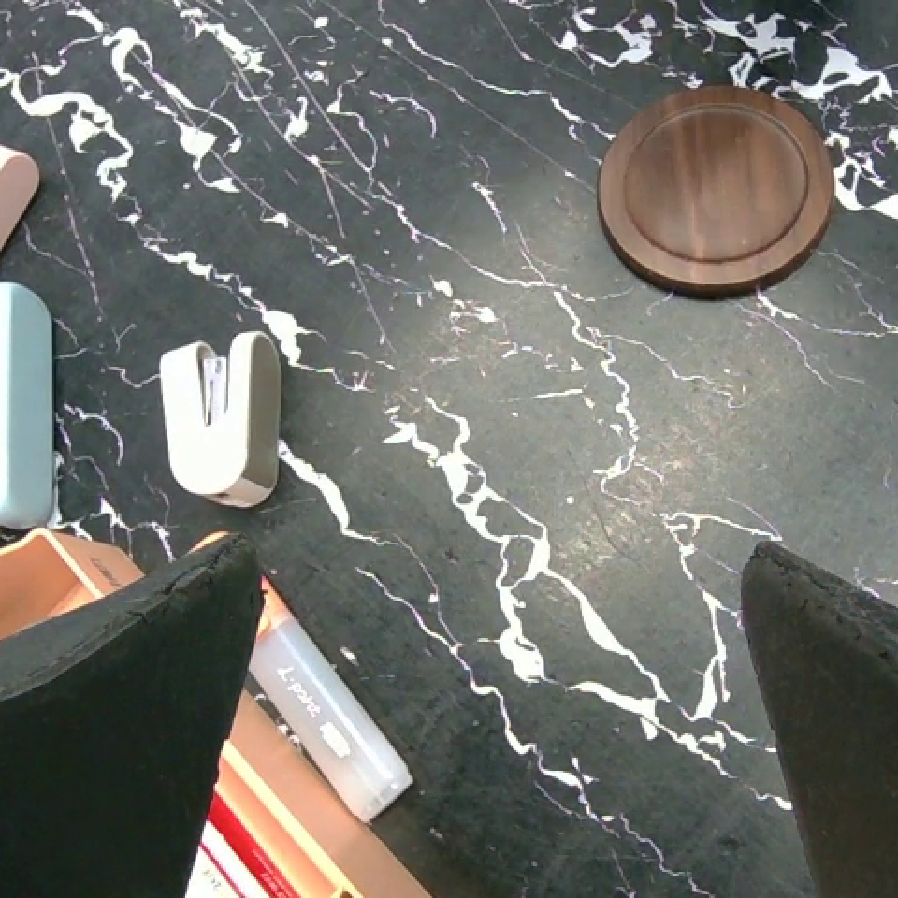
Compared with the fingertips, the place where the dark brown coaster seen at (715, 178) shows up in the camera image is higher.
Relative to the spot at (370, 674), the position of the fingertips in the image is higher.
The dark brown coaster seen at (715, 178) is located 221 millimeters from the end effector's fingertips.
